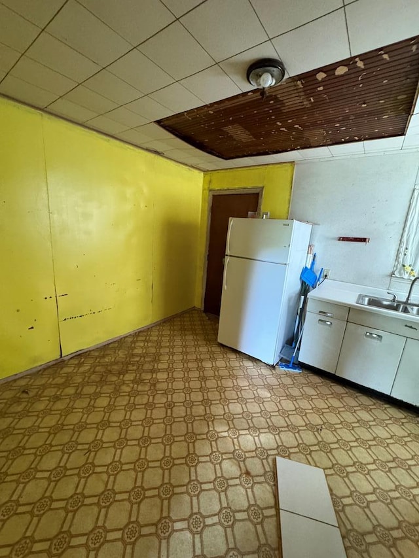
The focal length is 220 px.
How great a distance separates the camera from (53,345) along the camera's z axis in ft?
7.25

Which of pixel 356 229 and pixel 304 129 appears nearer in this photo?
pixel 304 129

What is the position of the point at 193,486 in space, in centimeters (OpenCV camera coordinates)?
(-9, 122, 128)

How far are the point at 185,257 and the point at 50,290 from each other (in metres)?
1.94

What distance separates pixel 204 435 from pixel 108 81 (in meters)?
2.54

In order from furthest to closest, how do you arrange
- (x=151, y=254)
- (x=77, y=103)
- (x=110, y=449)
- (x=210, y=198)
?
1. (x=210, y=198)
2. (x=151, y=254)
3. (x=77, y=103)
4. (x=110, y=449)

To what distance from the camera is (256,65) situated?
120 centimetres

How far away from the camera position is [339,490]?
4.31ft

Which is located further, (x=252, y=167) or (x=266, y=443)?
(x=252, y=167)

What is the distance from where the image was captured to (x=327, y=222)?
103 inches

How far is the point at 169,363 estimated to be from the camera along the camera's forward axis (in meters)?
2.43

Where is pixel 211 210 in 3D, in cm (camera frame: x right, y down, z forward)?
(3, -115, 362)

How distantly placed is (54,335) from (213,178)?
3.02 meters

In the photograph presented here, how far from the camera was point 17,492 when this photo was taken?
1.19m

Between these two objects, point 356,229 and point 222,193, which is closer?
point 356,229

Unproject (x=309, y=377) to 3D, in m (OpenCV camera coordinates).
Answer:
(1.09, 1.08, 2.38)

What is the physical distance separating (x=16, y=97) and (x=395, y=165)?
3.41m

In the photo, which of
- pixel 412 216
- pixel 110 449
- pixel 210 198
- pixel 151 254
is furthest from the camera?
pixel 210 198

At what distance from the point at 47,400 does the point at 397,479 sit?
8.56 ft

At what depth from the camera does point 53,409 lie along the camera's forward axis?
173cm

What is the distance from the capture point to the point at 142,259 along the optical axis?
291 centimetres

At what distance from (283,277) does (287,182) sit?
1.35m

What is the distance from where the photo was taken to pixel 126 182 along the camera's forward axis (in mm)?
2533
